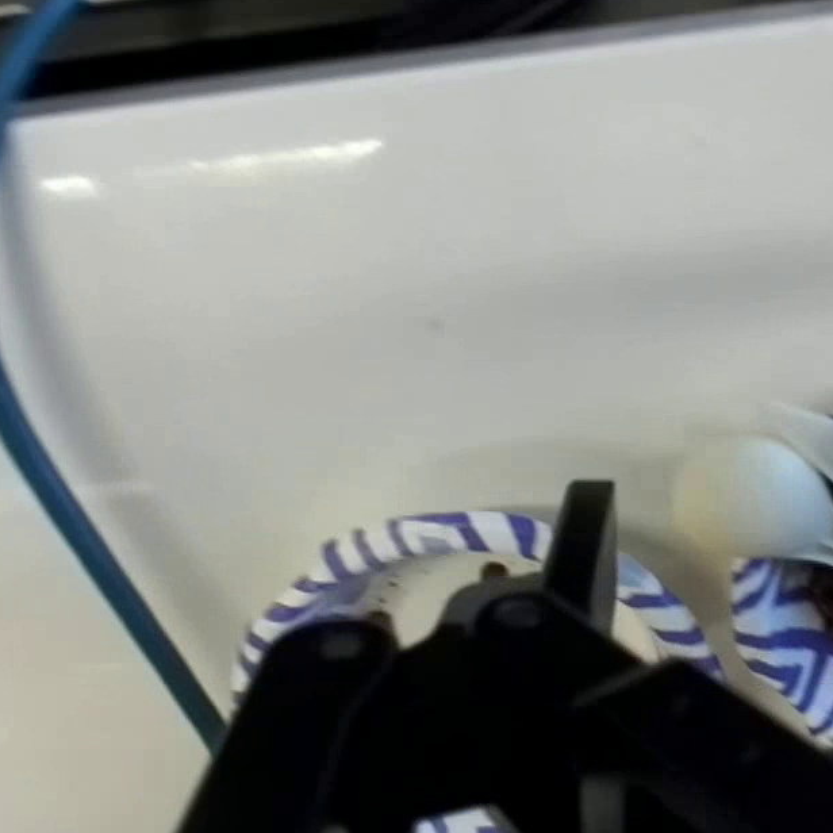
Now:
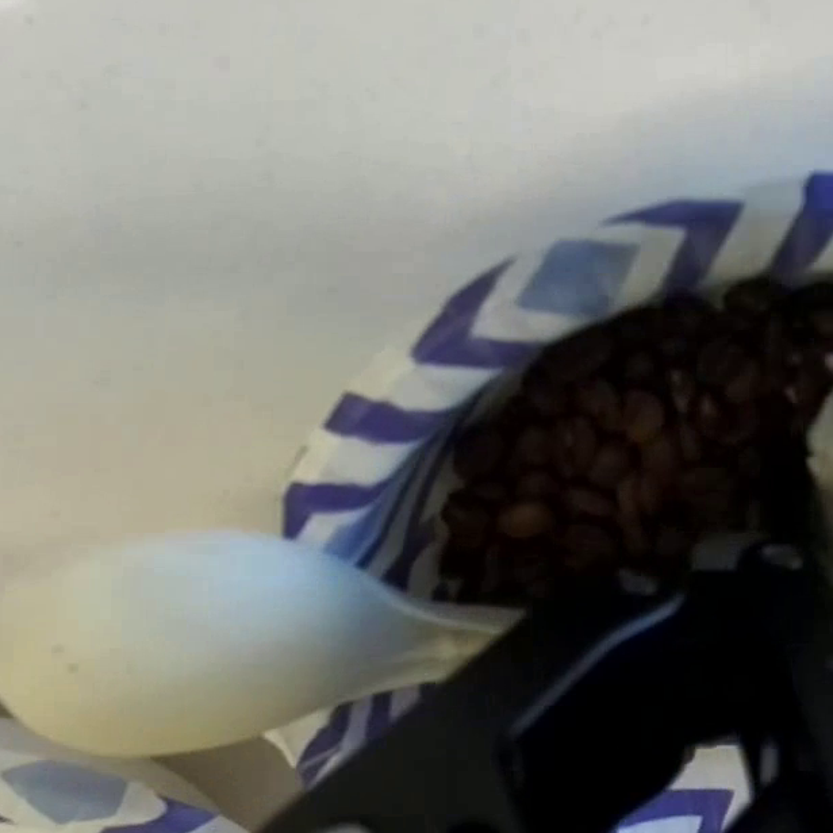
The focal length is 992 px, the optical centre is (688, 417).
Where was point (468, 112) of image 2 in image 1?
out of view
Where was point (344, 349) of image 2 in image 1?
[791, 344]
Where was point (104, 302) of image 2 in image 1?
[682, 309]
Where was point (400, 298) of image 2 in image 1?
[826, 317]
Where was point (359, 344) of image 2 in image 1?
[799, 342]
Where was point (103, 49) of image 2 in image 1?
[717, 186]
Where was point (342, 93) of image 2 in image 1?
[820, 209]
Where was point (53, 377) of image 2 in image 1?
[646, 348]
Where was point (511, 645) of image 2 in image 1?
on the gripper
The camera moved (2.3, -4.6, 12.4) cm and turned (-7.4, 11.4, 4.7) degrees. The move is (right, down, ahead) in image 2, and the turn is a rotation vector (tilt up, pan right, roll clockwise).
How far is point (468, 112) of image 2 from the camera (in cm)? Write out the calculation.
In image 1: out of view, so can't triangulate
Depth ≈ 13.7 cm
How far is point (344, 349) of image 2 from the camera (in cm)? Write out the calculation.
In image 1: (791, 344)
Lens distortion: small
Corrected for the turn = (791, 344) rotated by (7.4, -11.4, -4.7) degrees = (581, 213)
Shift in x = 581 - 344 = 237 px
Pixels from centre = 581 - 688 = -107 px
Depth = (focal length · move right - pixels from centre · move ahead) / shift = (992 · 2.3 - (-107) · 12.4) / 237 = (2281.6 - (-1326.8)) / 237 = 3608.4 / 237 = 15.2 cm
